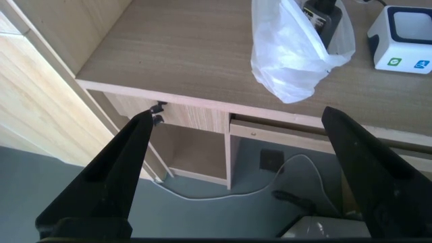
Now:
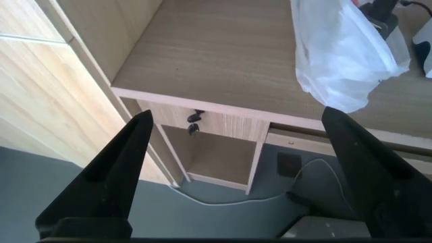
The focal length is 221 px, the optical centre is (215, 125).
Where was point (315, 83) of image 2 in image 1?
[264, 73]
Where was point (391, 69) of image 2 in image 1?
[323, 58]
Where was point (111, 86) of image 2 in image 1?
[76, 78]
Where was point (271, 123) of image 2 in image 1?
[231, 114]
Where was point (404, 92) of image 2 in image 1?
[354, 83]
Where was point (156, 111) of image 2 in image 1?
[124, 103]
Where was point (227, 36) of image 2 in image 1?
[192, 31]
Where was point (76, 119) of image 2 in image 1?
[49, 112]
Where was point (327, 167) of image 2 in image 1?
[309, 163]
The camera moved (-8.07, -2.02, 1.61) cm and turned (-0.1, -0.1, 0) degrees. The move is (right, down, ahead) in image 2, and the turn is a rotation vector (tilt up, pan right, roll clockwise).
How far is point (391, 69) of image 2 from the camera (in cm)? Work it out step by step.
Match in image 1: (323, 58)
Lens distortion: small
Without the rotation = (323, 58) rotated by (0.1, 0.1, 0) degrees = (324, 58)
Disparity in x = 324 − 391 = -67 px
Pixels from centre = 324 − 215 = 109 px
Depth = (focal length × move right − pixels from centre × move ahead) ÷ disparity = (221 × (-8.07) − 109 × 1.61) ÷ (-67) = (-1783.47 − 175.49) ÷ (-67) = -1958.96 ÷ (-67) = 29.2 cm
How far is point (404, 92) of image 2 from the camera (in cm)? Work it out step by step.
Match in image 1: (354, 83)
Lens distortion: small
Without the rotation = (354, 83) rotated by (0.1, 0.1, 0) degrees = (355, 83)
Disparity in x = 355 − 404 = -49 px
Pixels from centre = 355 − 215 = 140 px
Depth = (focal length × move right − pixels from centre × move ahead) ÷ disparity = (221 × (-8.07) − 140 × 1.61) ÷ (-49) = (-1783.47 − 225.4) ÷ (-49) = -2008.87 ÷ (-49) = 41.0 cm
